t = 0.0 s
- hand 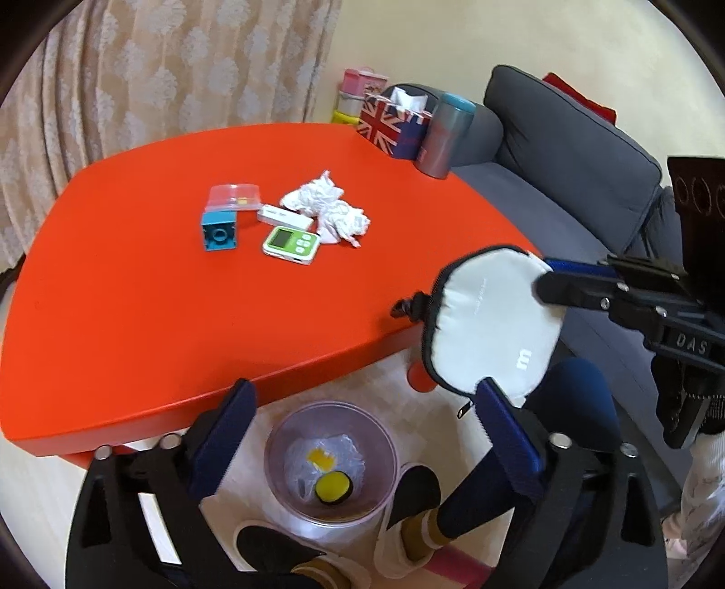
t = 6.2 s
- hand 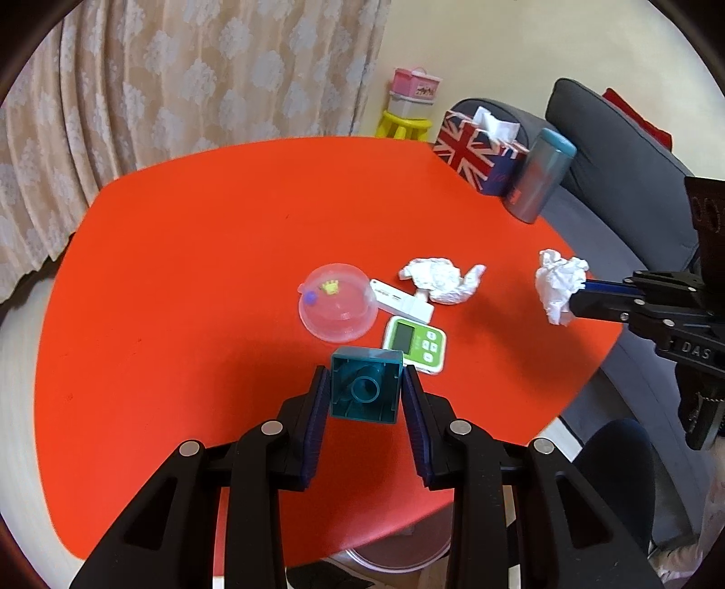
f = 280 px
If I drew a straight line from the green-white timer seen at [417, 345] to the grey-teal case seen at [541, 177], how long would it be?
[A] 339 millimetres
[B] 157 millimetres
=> [A] 339 millimetres
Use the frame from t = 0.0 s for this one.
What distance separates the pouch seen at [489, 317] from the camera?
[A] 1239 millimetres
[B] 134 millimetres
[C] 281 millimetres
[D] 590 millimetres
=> [B] 134 millimetres
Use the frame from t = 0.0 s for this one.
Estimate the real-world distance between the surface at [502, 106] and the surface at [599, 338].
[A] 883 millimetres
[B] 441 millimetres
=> [A] 883 millimetres
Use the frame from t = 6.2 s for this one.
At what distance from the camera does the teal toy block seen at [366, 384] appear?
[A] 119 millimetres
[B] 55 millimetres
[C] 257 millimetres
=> [A] 119 millimetres
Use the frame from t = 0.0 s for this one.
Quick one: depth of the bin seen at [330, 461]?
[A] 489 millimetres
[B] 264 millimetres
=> [A] 489 millimetres
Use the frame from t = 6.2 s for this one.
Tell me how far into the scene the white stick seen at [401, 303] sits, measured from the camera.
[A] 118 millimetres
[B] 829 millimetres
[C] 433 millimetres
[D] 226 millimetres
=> [D] 226 millimetres
